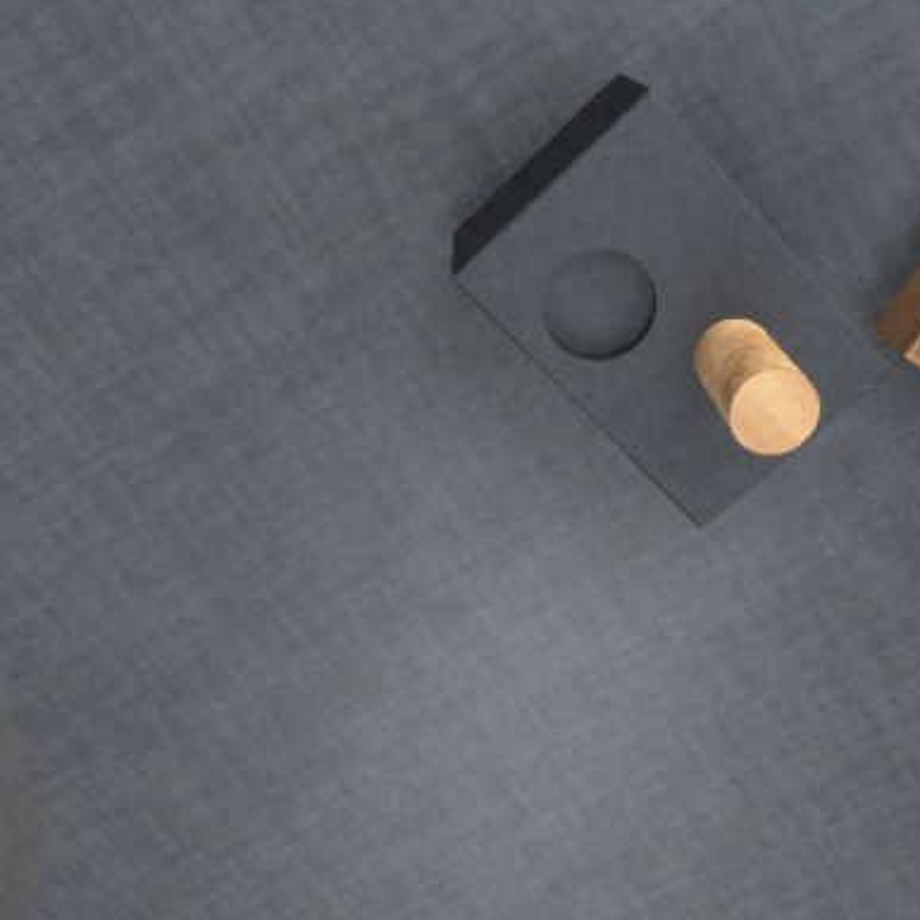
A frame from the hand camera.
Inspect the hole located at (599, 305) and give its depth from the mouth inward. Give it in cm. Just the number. 0.4
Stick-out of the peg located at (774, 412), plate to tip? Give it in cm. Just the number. 3.1
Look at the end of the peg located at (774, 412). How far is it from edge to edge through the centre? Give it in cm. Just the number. 1.5
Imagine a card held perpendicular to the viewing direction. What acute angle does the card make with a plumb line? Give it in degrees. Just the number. 67
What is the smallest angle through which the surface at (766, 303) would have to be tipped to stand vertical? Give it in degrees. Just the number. 90
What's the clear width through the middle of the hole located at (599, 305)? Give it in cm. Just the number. 2.2
